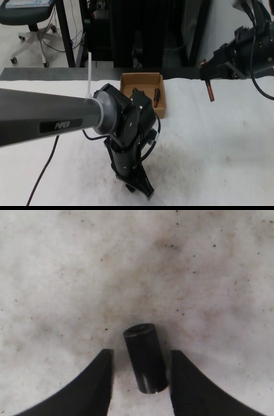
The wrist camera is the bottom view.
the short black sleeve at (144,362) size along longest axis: 36 mm
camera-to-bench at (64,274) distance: 118 mm
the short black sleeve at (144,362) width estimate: 18 mm
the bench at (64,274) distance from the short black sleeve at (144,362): 65 mm
